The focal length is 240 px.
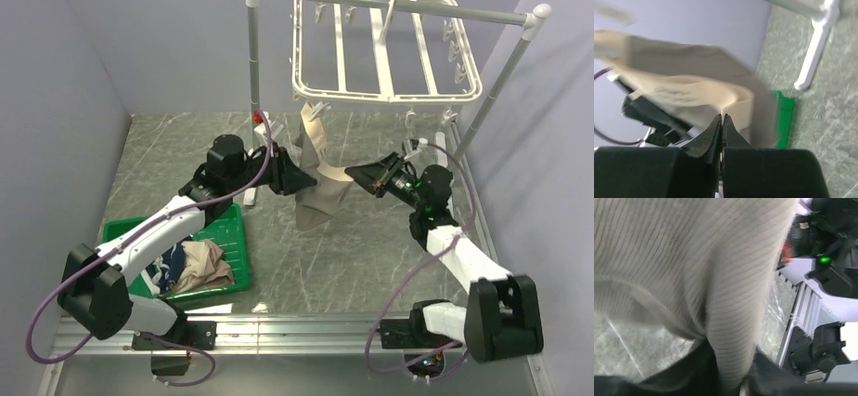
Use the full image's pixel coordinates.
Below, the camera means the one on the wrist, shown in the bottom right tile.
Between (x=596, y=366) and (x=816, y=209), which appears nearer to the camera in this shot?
(x=816, y=209)

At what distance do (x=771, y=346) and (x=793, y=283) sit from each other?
0.29 m

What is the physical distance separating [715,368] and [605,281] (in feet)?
0.20

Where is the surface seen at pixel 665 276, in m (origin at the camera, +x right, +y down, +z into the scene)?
(-0.025, -0.009, 0.102)

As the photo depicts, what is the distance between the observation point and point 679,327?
0.366 ft

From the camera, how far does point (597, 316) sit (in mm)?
378

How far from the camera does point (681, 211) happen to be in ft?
0.28

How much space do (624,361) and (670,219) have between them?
335 mm

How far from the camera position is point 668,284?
0.10m

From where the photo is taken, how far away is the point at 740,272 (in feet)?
0.27

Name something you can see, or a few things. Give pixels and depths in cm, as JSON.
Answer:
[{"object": "ribbed fabric", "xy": [699, 253], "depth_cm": 8.8}]

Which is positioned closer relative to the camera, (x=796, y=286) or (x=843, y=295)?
(x=843, y=295)

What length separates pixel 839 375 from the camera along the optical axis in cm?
64.2

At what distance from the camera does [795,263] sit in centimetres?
73.0

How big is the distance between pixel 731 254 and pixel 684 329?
0.05 metres

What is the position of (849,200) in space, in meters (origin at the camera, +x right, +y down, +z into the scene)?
(0.137, -0.107, 0.256)

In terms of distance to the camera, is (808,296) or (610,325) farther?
(808,296)

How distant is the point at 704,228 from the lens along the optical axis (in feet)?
0.28
